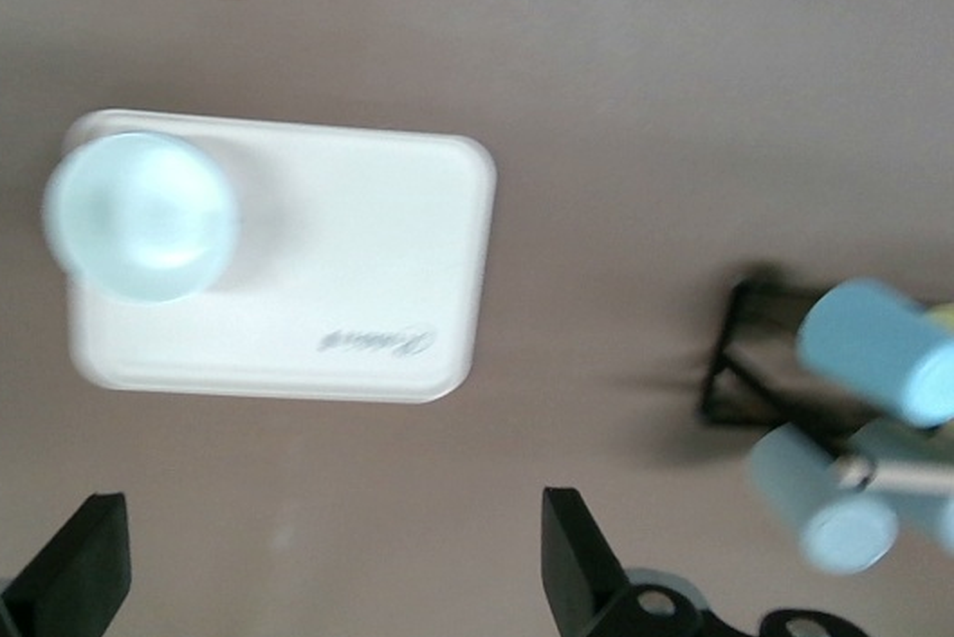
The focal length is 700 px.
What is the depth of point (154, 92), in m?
0.50
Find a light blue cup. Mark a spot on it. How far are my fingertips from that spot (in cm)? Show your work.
Where the fingertips would meet: pixel (338, 503), depth ≈ 16.4 cm
Light blue cup: pixel (143, 221), depth ≈ 50.6 cm
Forward = object depth - fingertip depth = 50.6 - 16.4 = 34.2 cm
Right of the fingertips ≈ -16.3 cm
Down from the fingertips ≈ -7.5 cm
Straight-line distance = √(forward² + right² + down²) = √(34.2² + (-16.3)² + (-7.5)²) = 38.6 cm
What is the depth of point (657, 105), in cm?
52.9
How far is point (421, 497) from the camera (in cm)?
61.9
